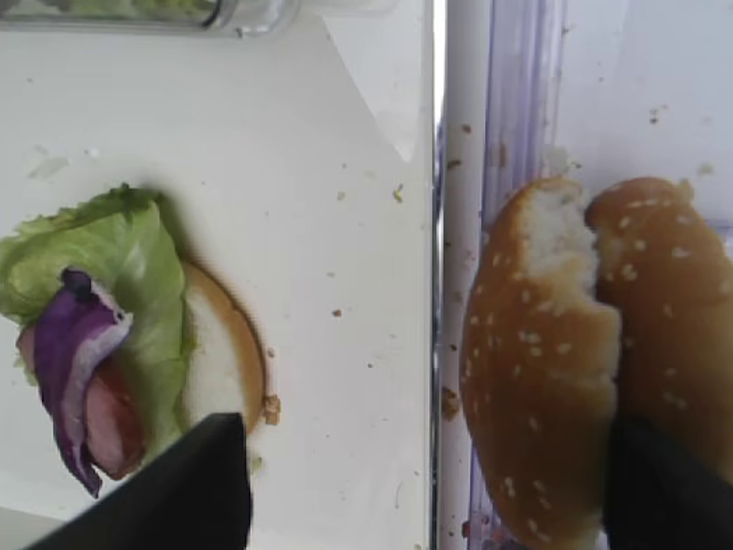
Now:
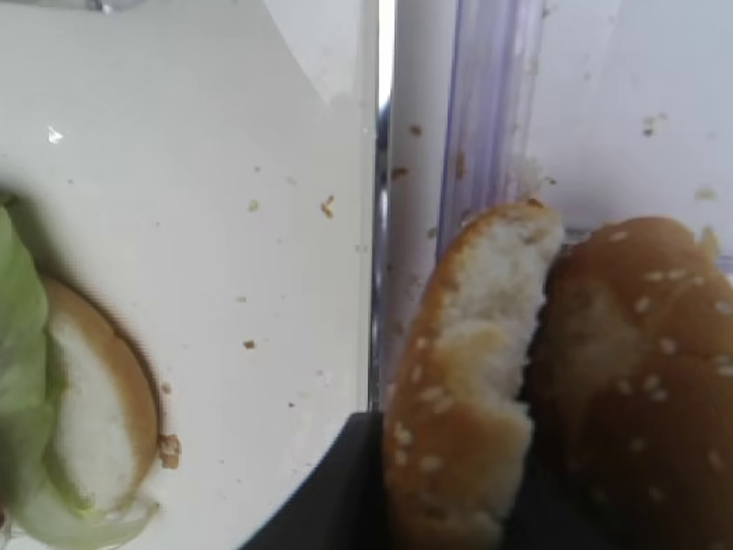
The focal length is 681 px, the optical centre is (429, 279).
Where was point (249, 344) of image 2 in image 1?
[337, 313]
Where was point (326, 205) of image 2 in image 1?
[397, 192]
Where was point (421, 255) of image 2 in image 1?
[473, 233]
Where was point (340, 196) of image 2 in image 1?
[406, 186]
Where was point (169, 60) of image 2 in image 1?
[279, 84]
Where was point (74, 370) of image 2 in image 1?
[202, 332]
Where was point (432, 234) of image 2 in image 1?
[480, 214]
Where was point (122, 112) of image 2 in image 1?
[243, 126]
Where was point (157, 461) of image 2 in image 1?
[261, 418]
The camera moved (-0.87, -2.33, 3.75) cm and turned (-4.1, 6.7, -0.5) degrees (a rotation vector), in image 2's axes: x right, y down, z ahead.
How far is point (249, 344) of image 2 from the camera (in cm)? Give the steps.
In image 1: (337, 313)
Lens distortion: small
Corrected for the turn = (337, 313) rotated by (4.1, -6.7, 0.5) degrees = (254, 263)
Disparity in y = 263 − 344 = -81 px
Pixels from centre = 263 − 279 = -16 px
Depth = (focal length × move down − pixels from centre × move ahead) / disparity = (681 × (-2.33) − (-16) × 3.75) / (-81) = (-1586.73 − (-60)) / (-81) = -1526.73 / (-81) = 18.8 cm
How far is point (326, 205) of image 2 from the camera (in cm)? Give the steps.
In image 1: (397, 192)
Lens distortion: small
Corrected for the turn = (397, 192) rotated by (4.1, -6.7, 0.5) degrees = (316, 140)
Disparity in y = 140 − 205 = -65 px
Pixels from centre = 140 − 279 = -139 px
Depth = (focal length × move down − pixels from centre × move ahead) / disparity = (681 × (-2.33) − (-139) × 3.75) / (-65) = (-1586.73 − (-521.25)) / (-65) = -1065.48 / (-65) = 16.4 cm
